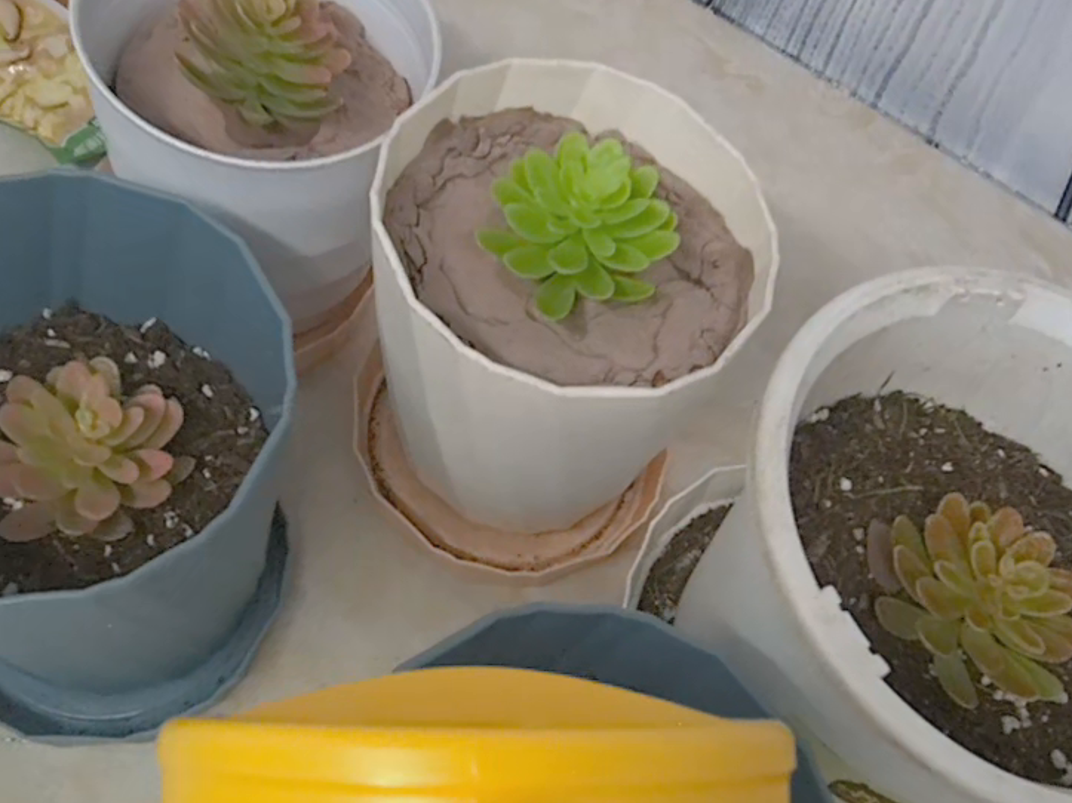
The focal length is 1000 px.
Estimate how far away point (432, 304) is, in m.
0.322
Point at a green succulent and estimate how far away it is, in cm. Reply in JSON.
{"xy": [581, 209], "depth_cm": 32.2}
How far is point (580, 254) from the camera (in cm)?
32.1
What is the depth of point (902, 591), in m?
0.315
